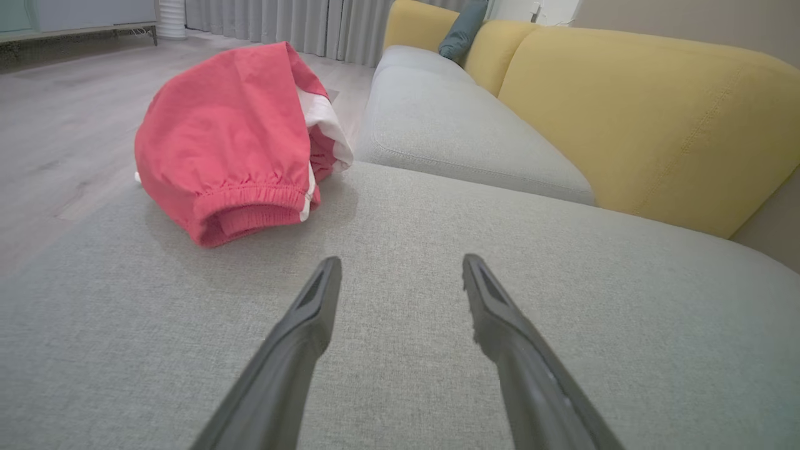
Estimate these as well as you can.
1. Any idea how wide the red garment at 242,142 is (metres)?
0.17 metres
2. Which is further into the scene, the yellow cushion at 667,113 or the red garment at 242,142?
the yellow cushion
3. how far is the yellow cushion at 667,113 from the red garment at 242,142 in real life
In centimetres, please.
79 centimetres
